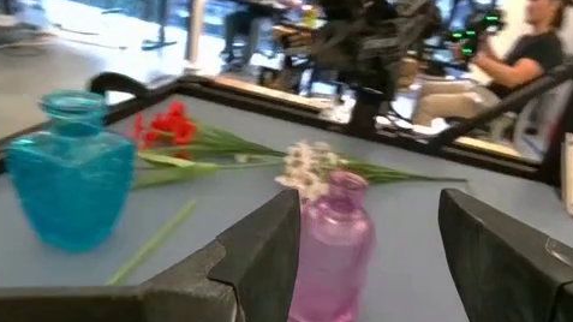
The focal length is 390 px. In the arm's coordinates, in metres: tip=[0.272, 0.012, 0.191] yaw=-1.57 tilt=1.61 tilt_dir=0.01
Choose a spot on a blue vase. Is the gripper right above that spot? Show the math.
Blue vase: pixel (67, 161)
Where the gripper would land: below the image
Error right in the image ≈ -0.193 m
Error up in the image ≈ 0.173 m
Image right, in the arm's axes = (cos(yaw), sin(yaw)) = (cos(-1.57), sin(-1.57)) = (0.001, -1.000)
Image up, in the arm's axes = (-sin(yaw), cos(yaw)) = (1.000, 0.001)
Move = error right * image right + error up * image up = -0.193 * (0.001, -1.000) + 0.173 * (1.000, 0.001) = (0.173, 0.193) m
Goal = tip + move = (0.272, 0.012) + (0.173, 0.193) = (0.445, 0.205) m
Distance to move = sqrt(0.173^2 + 0.193^2) = 0.259 m
Lined up (within 0.02 m)? 0.259 >= 0.02, so no
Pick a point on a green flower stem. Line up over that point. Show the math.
Green flower stem: pixel (160, 237)
Where the gripper would land: below the image
Error right in the image ≈ -0.139 m
Error up in the image ≈ 0.229 m
Image right, in the arm's axes = (cos(yaw), sin(yaw)) = (cos(-1.57), sin(-1.57)) = (0.001, -1.000)
Image up, in the arm's axes = (-sin(yaw), cos(yaw)) = (1.000, 0.001)
Move = error right * image right + error up * image up = -0.139 * (0.001, -1.000) + 0.229 * (1.000, 0.001) = (0.229, 0.139) m
Goal = tip + move = (0.272, 0.012) + (0.229, 0.139) = (0.501, 0.151) m
Distance to move = sqrt(0.229^2 + 0.139^2) = 0.268 m
Lined up before moving (within 0.02 m)? 0.268 >= 0.02, so no
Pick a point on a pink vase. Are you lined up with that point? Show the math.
Pink vase: pixel (336, 225)
Where the gripper would land: below the image
Error right in the image ≈ 0.013 m
Error up in the image ≈ 0.148 m
Image right, in the arm's axes = (cos(yaw), sin(yaw)) = (cos(-1.57), sin(-1.57)) = (0.001, -1.000)
Image up, in the arm's axes = (-sin(yaw), cos(yaw)) = (1.000, 0.001)
Move = error right * image right + error up * image up = 0.013 * (0.001, -1.000) + 0.148 * (1.000, 0.001) = (0.148, -0.013) m
Goal = tip + move = (0.272, 0.012) + (0.148, -0.013) = (0.420, -0.001) m
Distance to move = sqrt(0.148^2 + (-0.013)^2) = 0.149 m
Lined up (within 0.02 m)? 0.149 >= 0.02, so no
